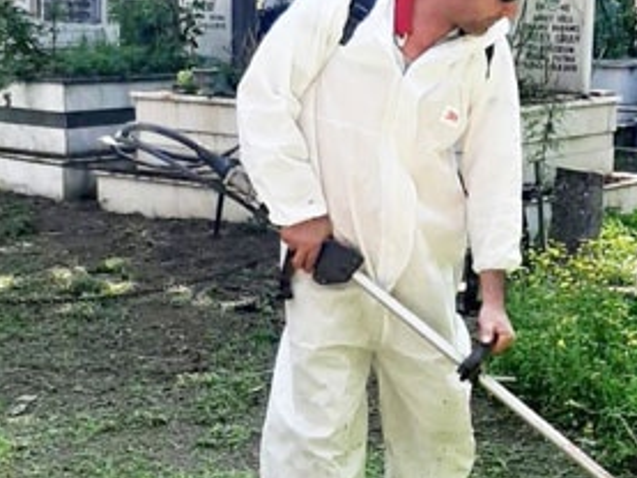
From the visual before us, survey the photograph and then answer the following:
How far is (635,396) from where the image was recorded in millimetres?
5231

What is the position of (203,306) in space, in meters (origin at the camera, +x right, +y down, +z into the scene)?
(-0.58, 0.35, 7.66)

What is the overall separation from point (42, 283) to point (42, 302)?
0.48m

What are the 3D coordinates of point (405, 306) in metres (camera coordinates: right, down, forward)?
(0.21, 0.17, 3.68)

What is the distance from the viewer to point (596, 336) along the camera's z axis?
5865 mm

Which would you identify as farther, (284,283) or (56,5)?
(56,5)

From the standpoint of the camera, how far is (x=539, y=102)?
389 inches

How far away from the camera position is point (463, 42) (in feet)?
11.5

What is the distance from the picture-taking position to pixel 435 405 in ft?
12.3

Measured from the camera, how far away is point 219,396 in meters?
6.02

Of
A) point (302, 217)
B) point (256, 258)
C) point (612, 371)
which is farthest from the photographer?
point (256, 258)

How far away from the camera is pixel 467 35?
3507mm

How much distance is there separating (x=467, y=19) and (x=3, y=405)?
10.6 ft

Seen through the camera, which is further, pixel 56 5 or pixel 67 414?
pixel 56 5

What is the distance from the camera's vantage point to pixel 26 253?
9.13 m

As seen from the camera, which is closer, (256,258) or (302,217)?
(302,217)

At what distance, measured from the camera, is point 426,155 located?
361 cm

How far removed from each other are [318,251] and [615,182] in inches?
271

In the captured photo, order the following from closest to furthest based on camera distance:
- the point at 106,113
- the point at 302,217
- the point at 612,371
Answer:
the point at 302,217, the point at 612,371, the point at 106,113

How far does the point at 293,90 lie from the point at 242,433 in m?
2.27

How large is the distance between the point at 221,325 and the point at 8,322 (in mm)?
1061

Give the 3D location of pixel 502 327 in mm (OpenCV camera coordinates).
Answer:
(434, 209, 3547)

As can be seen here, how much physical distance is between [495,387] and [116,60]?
8.83 meters
